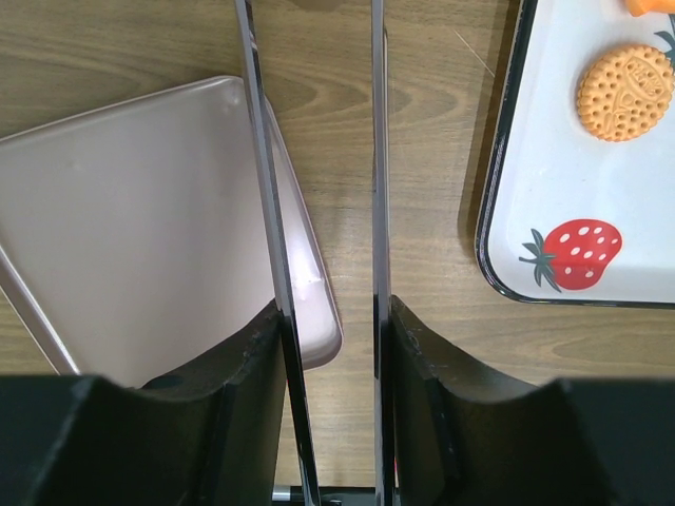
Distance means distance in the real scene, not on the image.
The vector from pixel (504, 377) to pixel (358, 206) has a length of 7 in.
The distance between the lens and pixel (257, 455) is 4 in.
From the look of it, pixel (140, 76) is 8 in from the camera.
